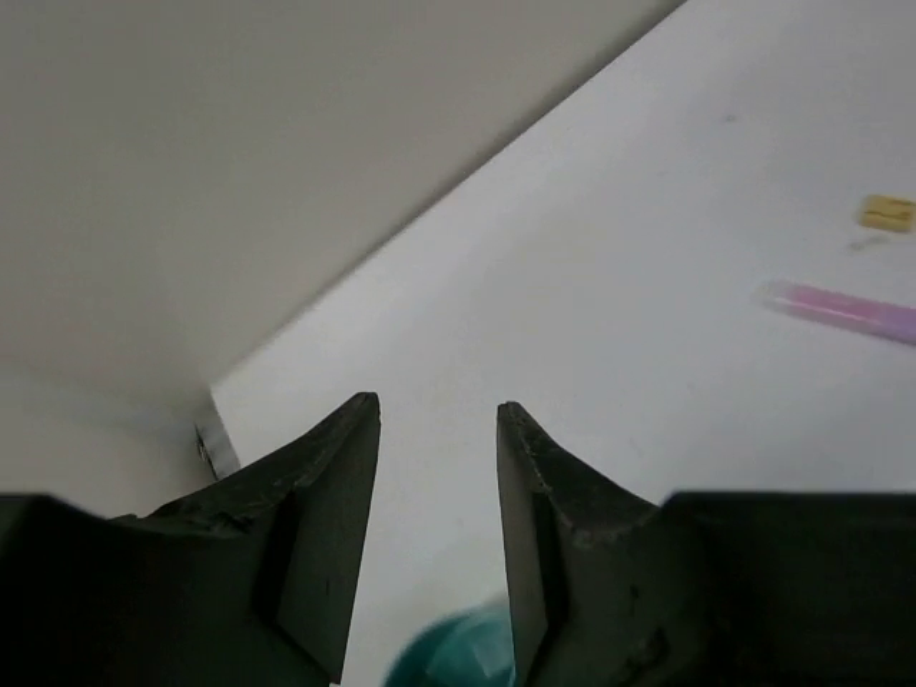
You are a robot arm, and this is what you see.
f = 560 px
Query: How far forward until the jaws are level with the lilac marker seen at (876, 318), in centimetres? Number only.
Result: 19.7
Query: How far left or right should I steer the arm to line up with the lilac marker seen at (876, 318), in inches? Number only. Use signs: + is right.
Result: 12.3
